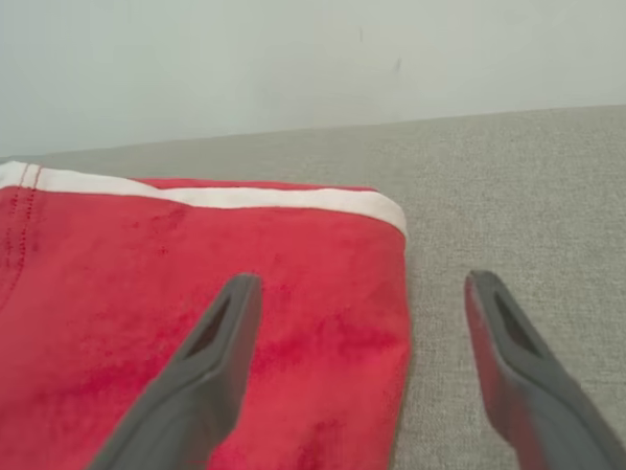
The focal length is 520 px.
(1) Does the camera see the spot at pixel (278, 419) from a shorter distance than the spot at pixel (10, 247)?
Solution: Yes
(2) what's the real distance the spot at pixel (340, 429) to the spot at pixel (10, 247)
Solution: ~14.4 cm
(3) Checking: how far is the spot at pixel (333, 225) from my camera right now?
Solution: ~19.4 cm
